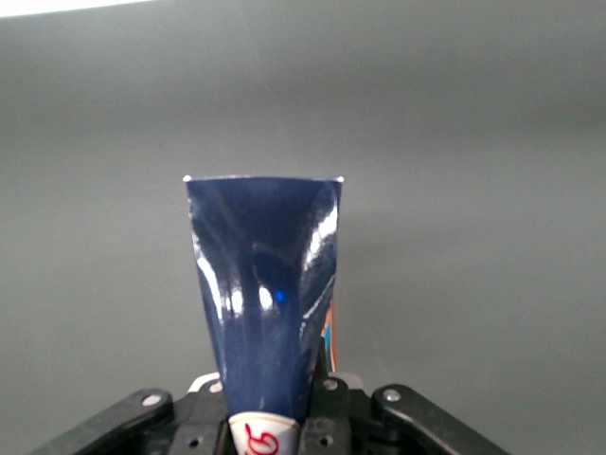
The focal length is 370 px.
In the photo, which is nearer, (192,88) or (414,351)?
(192,88)

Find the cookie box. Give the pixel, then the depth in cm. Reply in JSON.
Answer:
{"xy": [265, 283], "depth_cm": 10.8}

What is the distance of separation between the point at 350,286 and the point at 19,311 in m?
0.423

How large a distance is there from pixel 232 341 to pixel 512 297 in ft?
1.599

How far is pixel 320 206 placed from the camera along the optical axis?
0.373 feet

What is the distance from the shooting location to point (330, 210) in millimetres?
114

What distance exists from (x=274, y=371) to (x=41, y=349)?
50.4 centimetres

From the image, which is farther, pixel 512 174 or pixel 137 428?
pixel 512 174

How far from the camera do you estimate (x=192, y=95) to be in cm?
44.4

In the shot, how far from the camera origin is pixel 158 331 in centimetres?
47.4

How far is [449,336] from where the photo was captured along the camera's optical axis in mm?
490

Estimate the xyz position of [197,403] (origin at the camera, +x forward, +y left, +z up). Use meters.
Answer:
(0.107, 0.032, -0.050)

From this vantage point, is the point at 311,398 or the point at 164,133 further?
the point at 164,133

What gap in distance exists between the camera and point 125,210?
45.6 centimetres

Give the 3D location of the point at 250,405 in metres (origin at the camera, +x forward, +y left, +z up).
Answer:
(0.100, 0.015, -0.047)

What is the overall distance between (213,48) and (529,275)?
0.497m

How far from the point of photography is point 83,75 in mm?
437

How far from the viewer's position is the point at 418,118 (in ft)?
1.504
